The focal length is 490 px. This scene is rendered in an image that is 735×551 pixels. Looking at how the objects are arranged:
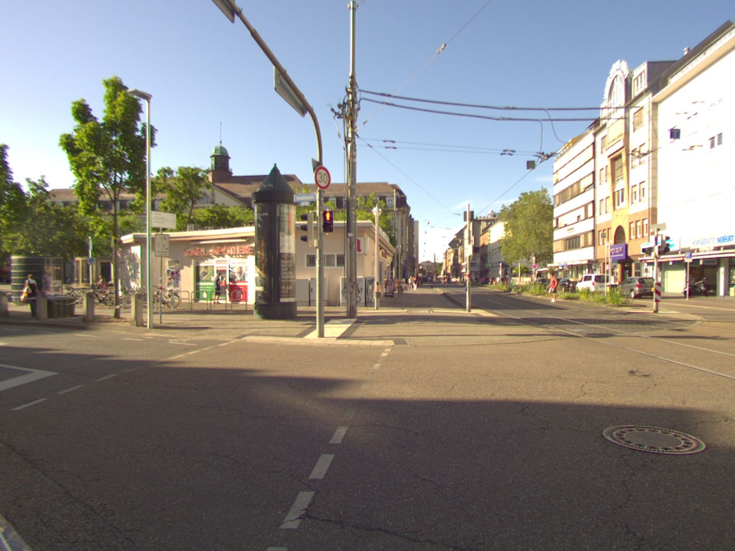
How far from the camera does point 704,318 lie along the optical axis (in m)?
15.2

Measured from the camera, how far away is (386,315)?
17.1 metres

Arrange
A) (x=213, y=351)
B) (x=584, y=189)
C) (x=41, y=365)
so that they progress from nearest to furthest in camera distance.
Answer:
1. (x=41, y=365)
2. (x=213, y=351)
3. (x=584, y=189)

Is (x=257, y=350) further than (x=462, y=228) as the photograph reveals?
No

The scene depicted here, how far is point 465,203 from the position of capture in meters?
20.0

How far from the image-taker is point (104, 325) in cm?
1545

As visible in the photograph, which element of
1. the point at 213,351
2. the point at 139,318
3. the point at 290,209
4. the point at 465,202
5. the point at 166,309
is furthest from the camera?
the point at 166,309

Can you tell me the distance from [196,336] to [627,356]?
10181 mm

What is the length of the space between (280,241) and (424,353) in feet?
31.7

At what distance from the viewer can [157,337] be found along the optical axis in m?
12.7

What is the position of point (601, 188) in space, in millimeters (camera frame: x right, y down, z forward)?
(25570, -9272, 52724)

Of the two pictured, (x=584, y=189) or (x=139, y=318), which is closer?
(x=139, y=318)

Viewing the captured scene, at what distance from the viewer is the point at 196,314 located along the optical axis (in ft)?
61.0

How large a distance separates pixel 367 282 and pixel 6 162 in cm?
1703

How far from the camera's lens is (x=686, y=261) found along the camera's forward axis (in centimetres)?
3713

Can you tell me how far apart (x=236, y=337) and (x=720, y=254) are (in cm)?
3443

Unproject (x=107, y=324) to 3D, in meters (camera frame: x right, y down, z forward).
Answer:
(-8.28, 1.52, 15.79)

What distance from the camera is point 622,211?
47.5 metres

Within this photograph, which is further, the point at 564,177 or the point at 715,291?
the point at 564,177

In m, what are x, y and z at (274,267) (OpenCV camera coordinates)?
(-3.23, -0.25, 17.19)

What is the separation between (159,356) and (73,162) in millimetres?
11443

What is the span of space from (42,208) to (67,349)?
26855mm

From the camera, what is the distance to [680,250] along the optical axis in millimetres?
32852
